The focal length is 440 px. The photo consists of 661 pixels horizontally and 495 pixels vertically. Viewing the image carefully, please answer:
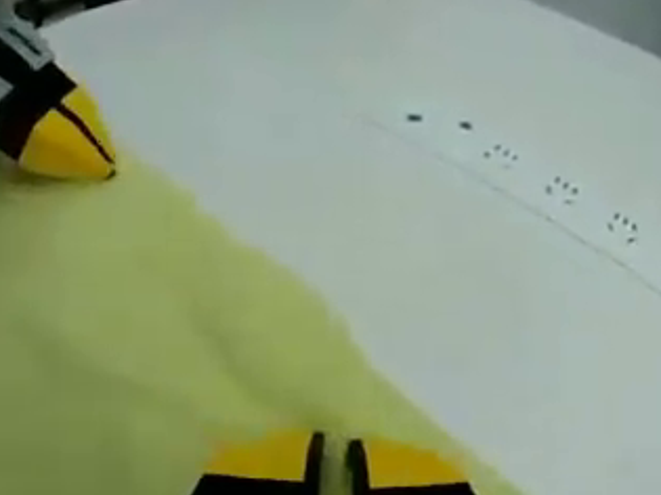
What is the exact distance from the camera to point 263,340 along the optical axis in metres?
0.142

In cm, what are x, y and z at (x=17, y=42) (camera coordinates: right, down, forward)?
(-16.5, -10.7, 17.3)

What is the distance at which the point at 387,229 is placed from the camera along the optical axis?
0.647 feet

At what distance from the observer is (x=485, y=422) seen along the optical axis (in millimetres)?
134

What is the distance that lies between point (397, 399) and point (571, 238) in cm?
13.4

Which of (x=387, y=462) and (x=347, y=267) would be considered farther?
(x=347, y=267)

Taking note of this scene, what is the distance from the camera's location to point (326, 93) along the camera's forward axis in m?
0.291

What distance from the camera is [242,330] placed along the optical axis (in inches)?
5.73

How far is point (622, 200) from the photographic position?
0.231 m

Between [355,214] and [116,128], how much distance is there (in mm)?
162

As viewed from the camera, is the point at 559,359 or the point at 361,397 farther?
the point at 559,359

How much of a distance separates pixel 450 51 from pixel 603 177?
203 millimetres

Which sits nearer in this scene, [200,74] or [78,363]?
[78,363]

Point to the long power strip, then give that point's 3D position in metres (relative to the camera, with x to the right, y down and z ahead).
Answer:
(573, 204), at (0.136, -0.023, 0.222)

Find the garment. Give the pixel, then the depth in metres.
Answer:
[7, 380], 0.121 metres

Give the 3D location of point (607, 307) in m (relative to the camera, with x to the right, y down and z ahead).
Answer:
(0.125, 0.028, 0.171)

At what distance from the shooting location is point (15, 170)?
0.200 metres

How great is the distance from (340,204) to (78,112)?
14.1 cm

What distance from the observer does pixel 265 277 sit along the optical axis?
0.165 m
